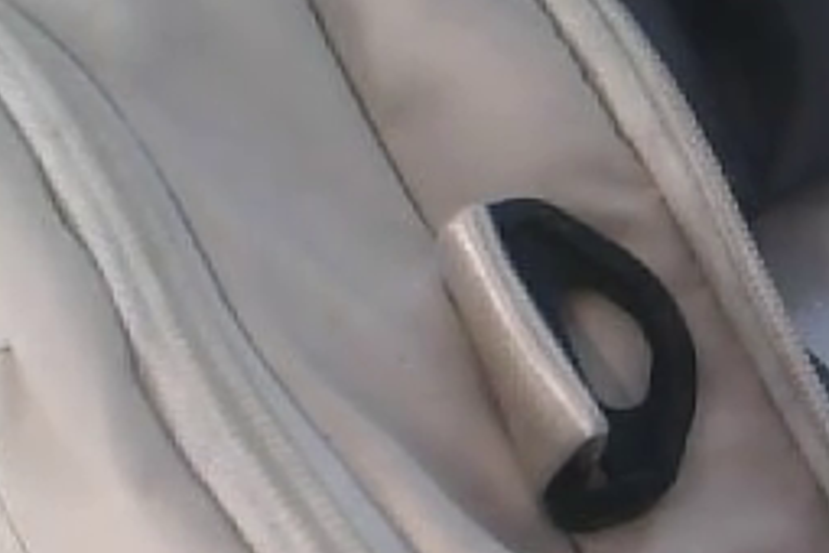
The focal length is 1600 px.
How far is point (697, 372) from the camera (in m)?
0.213
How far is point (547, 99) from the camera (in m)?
0.225
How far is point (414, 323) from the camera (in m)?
0.208
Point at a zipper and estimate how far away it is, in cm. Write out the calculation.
Position in the image: (300, 512)
Edge pixels: (160, 415), (259, 346)
Size in the image = √((259 - 160)² + (415 - 346)²) = 121 px
Physical size ≈ 1.4 cm
Distance from the camera = focal length · physical size / size in the image = 1600 · 1.4 / 121 = 18.5 cm
